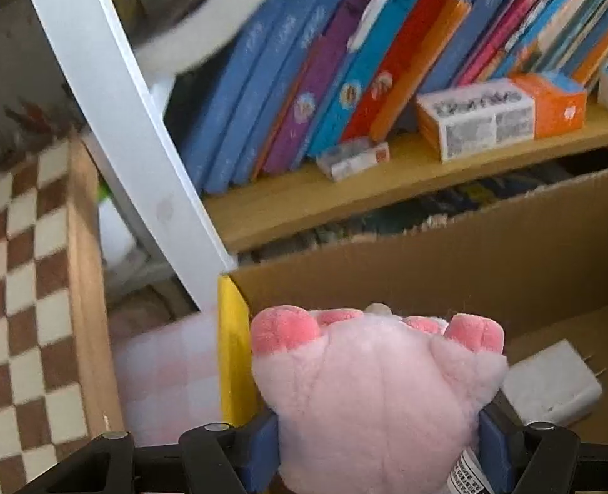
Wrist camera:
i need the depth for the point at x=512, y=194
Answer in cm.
47.7
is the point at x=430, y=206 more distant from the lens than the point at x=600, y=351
yep
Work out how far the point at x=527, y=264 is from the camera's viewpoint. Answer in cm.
22.6
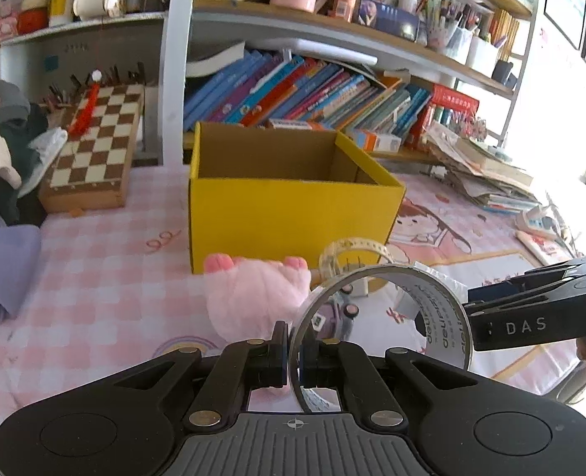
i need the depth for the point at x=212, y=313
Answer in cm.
22.0
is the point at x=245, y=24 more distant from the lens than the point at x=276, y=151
yep
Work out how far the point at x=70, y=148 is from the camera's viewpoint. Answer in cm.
39.9
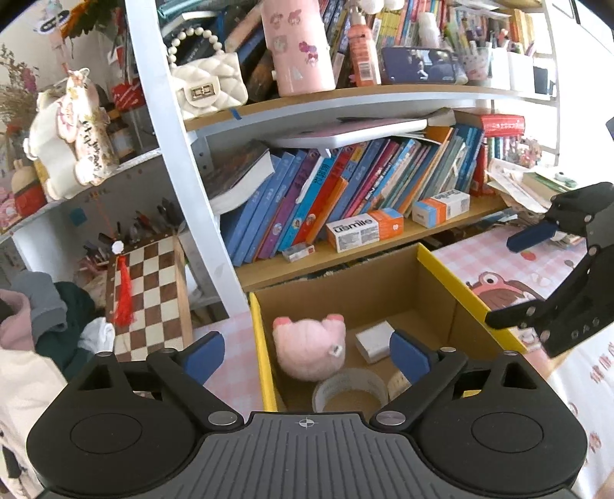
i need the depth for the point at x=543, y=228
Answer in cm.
18.8
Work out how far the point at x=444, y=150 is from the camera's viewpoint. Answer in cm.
55.2
